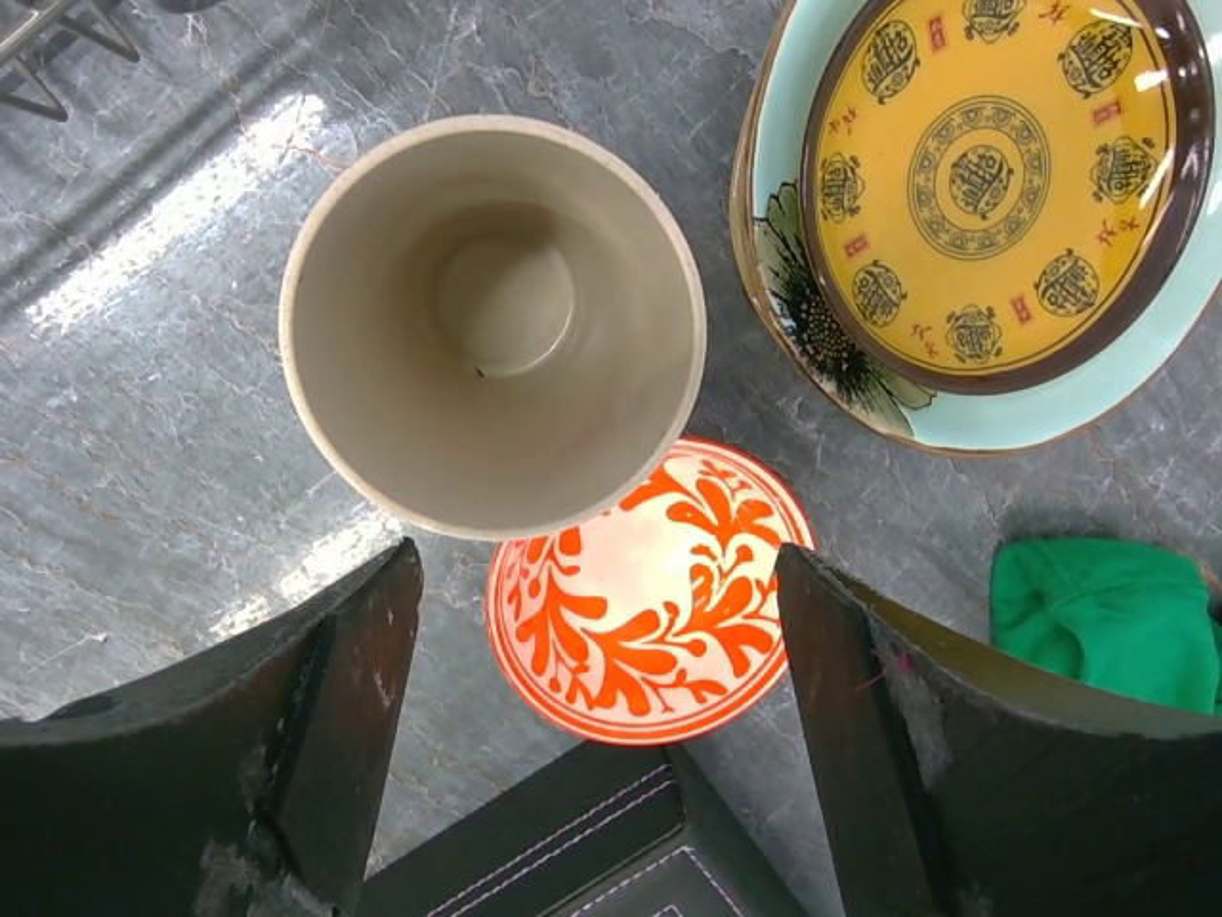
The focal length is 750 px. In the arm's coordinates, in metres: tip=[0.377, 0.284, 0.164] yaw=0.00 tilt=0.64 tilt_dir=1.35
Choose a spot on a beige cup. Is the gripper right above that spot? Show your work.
Beige cup: pixel (493, 300)
Spot straight below the gripper: (584, 532)
Error right in the image: about -0.016 m
Error up in the image: about 0.048 m
Image right, in the arm's axes = (cos(yaw), sin(yaw)) = (cos(0.00), sin(0.00)) = (1.000, 0.000)
Image up, in the arm's axes = (-sin(yaw), cos(yaw)) = (0.000, 1.000)
Move = error right * image right + error up * image up = -0.016 * (1.000, 0.000) + 0.048 * (0.000, 1.000) = (-0.016, 0.048) m
Goal = tip + move = (0.377, 0.284) + (-0.016, 0.048) = (0.361, 0.332) m
Distance to move = sqrt((-0.016)^2 + 0.048^2) = 0.051 m
Lined up (within 0.02 m)? 0.051 >= 0.02, so no
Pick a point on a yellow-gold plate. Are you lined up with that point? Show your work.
Yellow-gold plate: pixel (1007, 161)
Spot straight below the gripper: (584, 532)
Error right in the image: about 0.166 m
Error up in the image: about 0.096 m
Image right, in the arm's axes = (cos(yaw), sin(yaw)) = (cos(0.00), sin(0.00)) = (1.000, 0.000)
Image up, in the arm's axes = (-sin(yaw), cos(yaw)) = (0.000, 1.000)
Move = error right * image right + error up * image up = 0.166 * (1.000, 0.000) + 0.096 * (0.000, 1.000) = (0.166, 0.096) m
Goal = tip + move = (0.377, 0.284) + (0.166, 0.096) = (0.543, 0.380) m
Distance to move = sqrt(0.166^2 + 0.096^2) = 0.192 m
Lined up (within 0.02 m)? 0.192 >= 0.02, so no
